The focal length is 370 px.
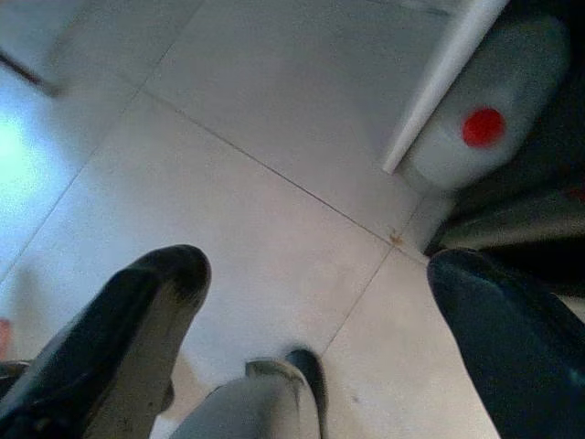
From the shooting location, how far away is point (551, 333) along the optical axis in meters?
0.06

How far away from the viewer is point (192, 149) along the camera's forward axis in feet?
2.28

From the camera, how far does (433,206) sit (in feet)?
2.16

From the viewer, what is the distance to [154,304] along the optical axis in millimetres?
70

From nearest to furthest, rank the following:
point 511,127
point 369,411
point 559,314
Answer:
point 559,314, point 511,127, point 369,411

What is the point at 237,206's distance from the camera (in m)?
0.68

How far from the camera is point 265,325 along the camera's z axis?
661mm

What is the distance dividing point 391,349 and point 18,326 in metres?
0.68

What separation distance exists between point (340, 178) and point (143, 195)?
368 millimetres

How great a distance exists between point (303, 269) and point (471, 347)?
58.6cm

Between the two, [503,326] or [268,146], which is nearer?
[503,326]

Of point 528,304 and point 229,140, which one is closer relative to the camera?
point 528,304

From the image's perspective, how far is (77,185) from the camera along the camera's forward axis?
70.6 centimetres

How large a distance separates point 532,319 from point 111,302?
7.5cm

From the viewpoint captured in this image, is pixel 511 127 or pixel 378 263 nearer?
pixel 511 127

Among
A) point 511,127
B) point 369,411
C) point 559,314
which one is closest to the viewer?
point 559,314

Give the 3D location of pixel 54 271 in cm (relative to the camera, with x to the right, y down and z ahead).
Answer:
(-44.7, 10.3, 69.4)

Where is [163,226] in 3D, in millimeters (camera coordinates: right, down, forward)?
(-240, 19, 687)

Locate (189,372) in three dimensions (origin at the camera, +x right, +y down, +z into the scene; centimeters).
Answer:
(-18.3, 27.9, 66.0)

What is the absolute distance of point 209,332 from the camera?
0.67m

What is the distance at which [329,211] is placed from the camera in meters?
0.67

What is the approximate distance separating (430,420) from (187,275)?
2.280 feet

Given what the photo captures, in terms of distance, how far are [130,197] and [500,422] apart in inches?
28.16
